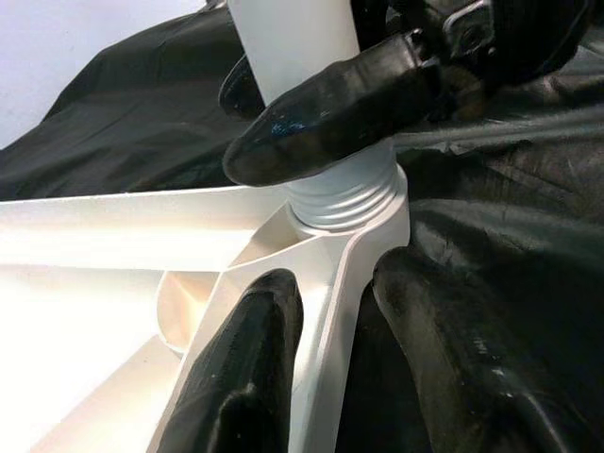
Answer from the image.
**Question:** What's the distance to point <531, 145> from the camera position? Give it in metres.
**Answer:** Roughly 0.184 metres.

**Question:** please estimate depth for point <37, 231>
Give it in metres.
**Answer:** Estimated at 0.238 metres.

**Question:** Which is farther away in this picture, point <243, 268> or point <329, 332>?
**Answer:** That would be point <243, 268>.

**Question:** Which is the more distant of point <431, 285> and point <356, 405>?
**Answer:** Point <356, 405> lies farther out.

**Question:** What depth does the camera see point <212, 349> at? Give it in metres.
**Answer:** It's 0.068 metres away.

